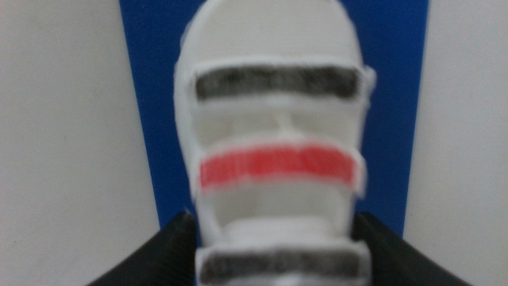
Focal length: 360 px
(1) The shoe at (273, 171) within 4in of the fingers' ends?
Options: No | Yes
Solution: Yes
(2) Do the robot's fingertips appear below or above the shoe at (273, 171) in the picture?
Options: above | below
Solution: below
